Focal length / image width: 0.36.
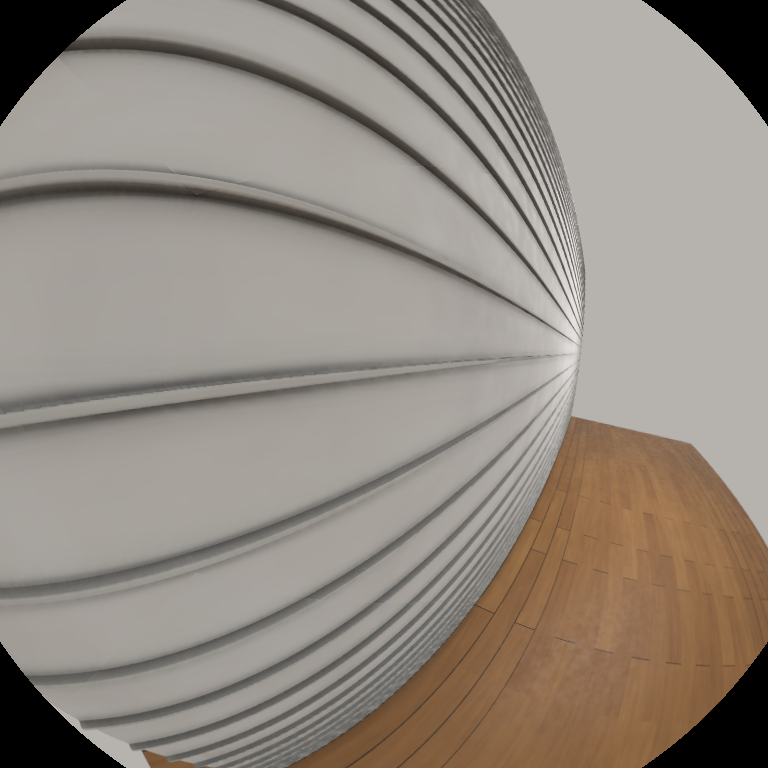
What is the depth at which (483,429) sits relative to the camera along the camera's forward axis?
1.218 ft

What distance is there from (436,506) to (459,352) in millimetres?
194

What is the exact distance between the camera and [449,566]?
0.43m

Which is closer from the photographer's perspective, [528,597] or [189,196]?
[189,196]

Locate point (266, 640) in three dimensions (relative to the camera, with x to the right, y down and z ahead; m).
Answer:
(-0.102, 0.222, 0.153)

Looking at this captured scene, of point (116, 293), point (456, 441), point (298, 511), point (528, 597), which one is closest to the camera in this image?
point (116, 293)

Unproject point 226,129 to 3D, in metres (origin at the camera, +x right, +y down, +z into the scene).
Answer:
(-0.080, -0.130, 0.083)

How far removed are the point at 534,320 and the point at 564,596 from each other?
139.8 centimetres

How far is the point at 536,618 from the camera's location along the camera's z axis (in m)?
0.82

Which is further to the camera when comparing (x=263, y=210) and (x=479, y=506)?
(x=479, y=506)

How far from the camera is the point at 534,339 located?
0.59m

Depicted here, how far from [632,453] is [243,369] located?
4215 mm

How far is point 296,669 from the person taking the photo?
0.602ft

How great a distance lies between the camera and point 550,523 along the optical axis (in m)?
1.54

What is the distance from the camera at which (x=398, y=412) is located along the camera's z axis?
230mm

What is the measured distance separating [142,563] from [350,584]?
19.7cm

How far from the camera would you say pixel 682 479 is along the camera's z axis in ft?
5.59

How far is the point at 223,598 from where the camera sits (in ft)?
0.41

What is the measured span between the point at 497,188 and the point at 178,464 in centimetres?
48.7

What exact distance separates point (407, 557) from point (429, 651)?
74.8cm

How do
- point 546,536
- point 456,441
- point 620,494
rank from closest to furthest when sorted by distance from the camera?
point 456,441 < point 546,536 < point 620,494

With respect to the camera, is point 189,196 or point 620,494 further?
point 620,494

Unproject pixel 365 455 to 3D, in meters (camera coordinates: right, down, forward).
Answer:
(-0.014, 0.055, 0.208)
